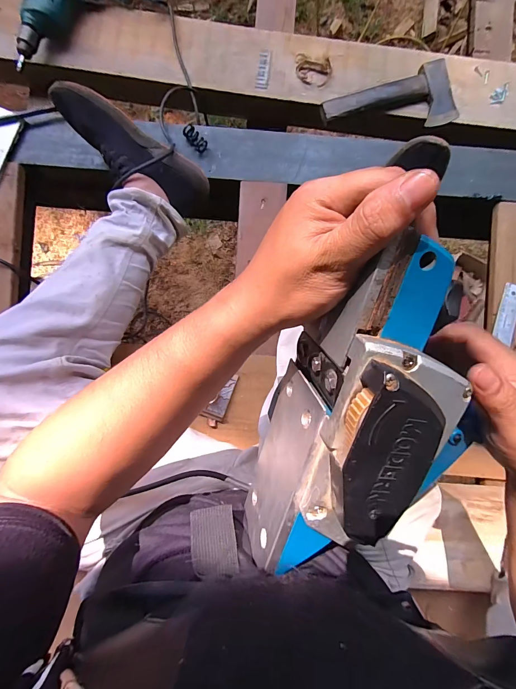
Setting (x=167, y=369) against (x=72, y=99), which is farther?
(x=72, y=99)

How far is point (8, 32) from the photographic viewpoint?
700 mm

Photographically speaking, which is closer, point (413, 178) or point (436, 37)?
point (413, 178)

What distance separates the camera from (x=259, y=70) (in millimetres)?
667

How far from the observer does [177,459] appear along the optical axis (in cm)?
41.5

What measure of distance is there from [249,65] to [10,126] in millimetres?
486

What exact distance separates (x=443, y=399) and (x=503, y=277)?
591 millimetres

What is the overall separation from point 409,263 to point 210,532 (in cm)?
25.1

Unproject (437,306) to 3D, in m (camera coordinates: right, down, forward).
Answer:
(0.101, -0.021, 0.178)

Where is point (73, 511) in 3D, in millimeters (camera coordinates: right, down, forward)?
(-137, 125, 237)

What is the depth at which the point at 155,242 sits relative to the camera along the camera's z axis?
52.6cm

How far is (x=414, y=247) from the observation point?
161 millimetres

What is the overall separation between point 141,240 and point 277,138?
0.34 m

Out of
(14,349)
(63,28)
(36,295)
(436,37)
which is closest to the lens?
(14,349)

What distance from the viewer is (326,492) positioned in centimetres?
19.9

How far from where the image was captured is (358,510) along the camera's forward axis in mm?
182

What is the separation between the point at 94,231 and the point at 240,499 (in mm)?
438

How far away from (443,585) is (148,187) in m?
0.83

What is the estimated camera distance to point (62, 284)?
441 mm

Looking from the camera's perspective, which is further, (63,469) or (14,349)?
(14,349)

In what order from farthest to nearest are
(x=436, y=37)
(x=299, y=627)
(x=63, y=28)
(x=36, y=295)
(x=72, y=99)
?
(x=436, y=37) → (x=63, y=28) → (x=72, y=99) → (x=36, y=295) → (x=299, y=627)

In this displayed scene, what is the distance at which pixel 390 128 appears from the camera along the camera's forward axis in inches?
26.04

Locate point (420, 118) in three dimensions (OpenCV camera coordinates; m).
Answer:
(0.335, -0.466, 0.657)
